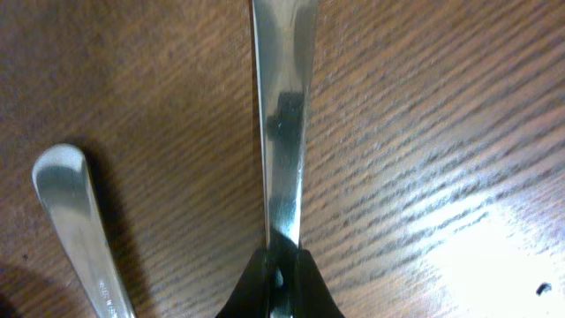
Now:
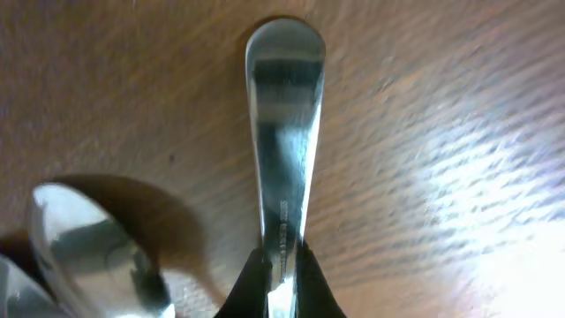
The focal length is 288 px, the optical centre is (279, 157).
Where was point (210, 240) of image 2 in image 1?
out of view
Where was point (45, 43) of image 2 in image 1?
out of view
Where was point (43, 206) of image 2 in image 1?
out of view
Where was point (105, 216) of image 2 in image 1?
out of view
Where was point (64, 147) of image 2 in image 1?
out of view
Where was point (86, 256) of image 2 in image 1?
out of view
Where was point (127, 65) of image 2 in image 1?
out of view
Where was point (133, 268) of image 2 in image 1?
out of view
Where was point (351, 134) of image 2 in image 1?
[166, 228]
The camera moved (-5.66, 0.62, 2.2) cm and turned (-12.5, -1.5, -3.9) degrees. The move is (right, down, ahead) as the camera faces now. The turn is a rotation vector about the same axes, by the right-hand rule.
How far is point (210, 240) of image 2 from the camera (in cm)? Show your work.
In image 1: out of view, so can't triangulate
Depth ≈ 9.7 cm
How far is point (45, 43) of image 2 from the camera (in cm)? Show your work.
In image 1: out of view, so can't triangulate
Depth ≈ 7.5 cm
